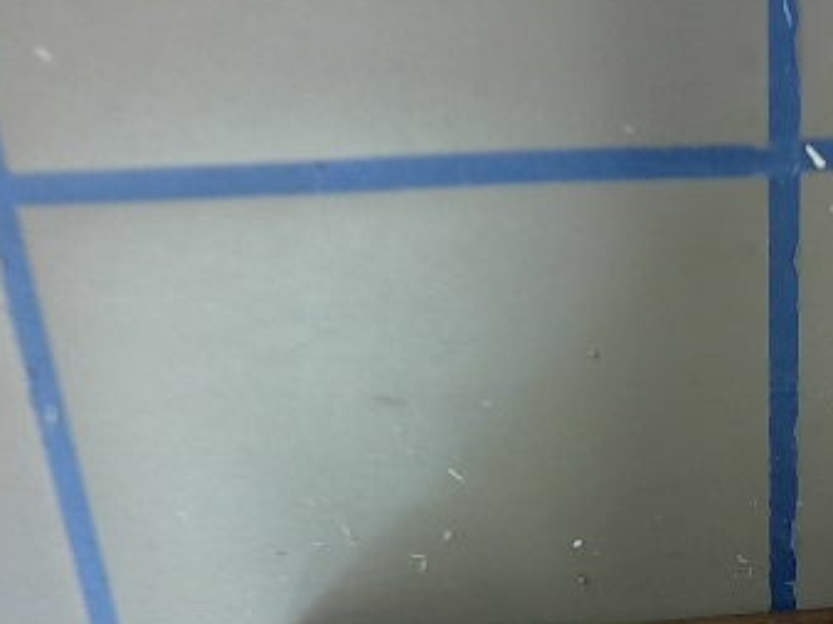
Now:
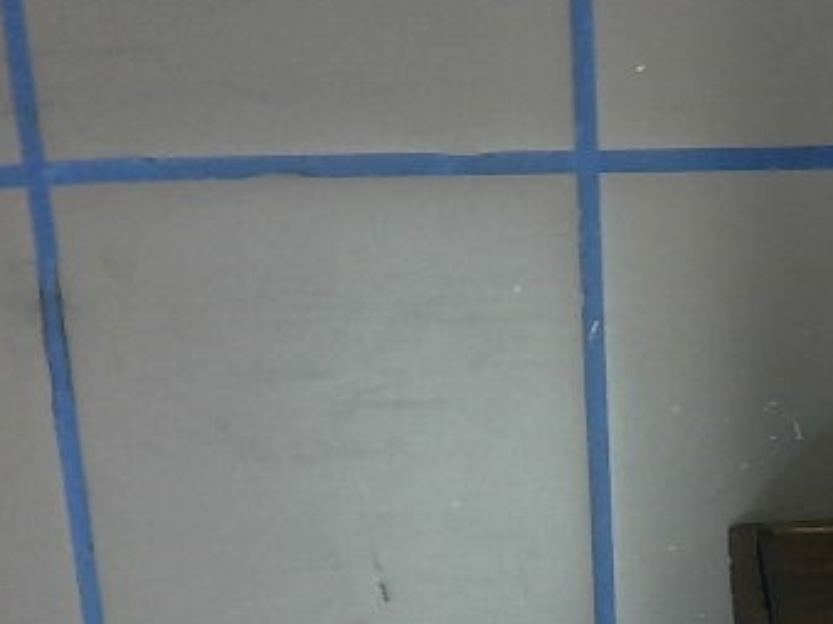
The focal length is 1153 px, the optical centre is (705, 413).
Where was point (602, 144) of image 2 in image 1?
[12, 165]
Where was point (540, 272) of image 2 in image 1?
out of view
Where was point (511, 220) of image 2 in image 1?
out of view
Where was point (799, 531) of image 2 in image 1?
out of view
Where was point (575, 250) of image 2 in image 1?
[3, 312]
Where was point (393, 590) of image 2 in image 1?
out of view
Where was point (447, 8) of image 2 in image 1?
out of view
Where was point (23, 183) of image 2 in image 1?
out of view
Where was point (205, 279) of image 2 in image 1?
out of view
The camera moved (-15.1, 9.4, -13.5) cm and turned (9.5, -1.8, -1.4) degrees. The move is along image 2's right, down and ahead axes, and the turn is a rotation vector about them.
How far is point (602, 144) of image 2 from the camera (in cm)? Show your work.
Same point in image 1: (12, 165)
Lens distortion: small
Corrected for the turn = (12, 165) rotated by (-9.5, 1.8, 1.4) degrees = (79, 347)
Shift in x = 79 − 602 = -523 px
Pixels from centre = 79 − 705 = -626 px
Depth = (focal length × move right − pixels from centre × move ahead) / shift = (1153 × (-15.1) − (-626) × (-13.5)) / (-523) = (-17410.3 − 8451) / (-523) = -25861.3 / (-523) = 49.4 cm
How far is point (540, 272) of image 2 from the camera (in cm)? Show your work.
Same point in image 1: out of view, so can't triangulate
Estimated depth ≈ 50.4 cm
